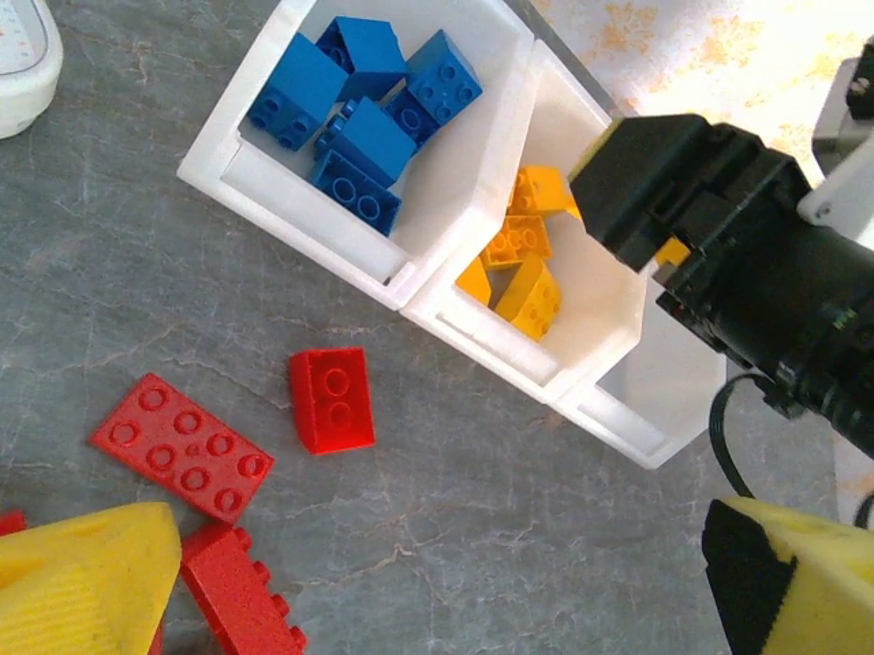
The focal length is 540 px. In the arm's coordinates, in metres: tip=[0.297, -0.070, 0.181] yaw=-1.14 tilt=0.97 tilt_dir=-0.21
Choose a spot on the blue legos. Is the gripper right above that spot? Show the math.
Blue legos: at (348, 109)
Spot straight below the gripper: (182, 501)
Offset right in the picture ≈ 0.057 m
Offset up in the picture ≈ 0.195 m
Picture right, in the arm's axes = (cos(yaw), sin(yaw)) = (cos(-1.14), sin(-1.14)) = (0.418, -0.909)
Picture up, in the arm's axes = (-sin(yaw), cos(yaw)) = (0.909, 0.418)
Move = offset right * picture right + offset up * picture up = 0.057 * (0.418, -0.909) + 0.195 * (0.909, 0.418) = (0.201, 0.030) m
Target = tip + move = (0.297, -0.070) + (0.201, 0.030) = (0.498, -0.040) m
Distance to move = sqrt(0.201^2 + 0.030^2) = 0.203 m
Lined up (within 0.02 m)? 0.203 >= 0.02, so no
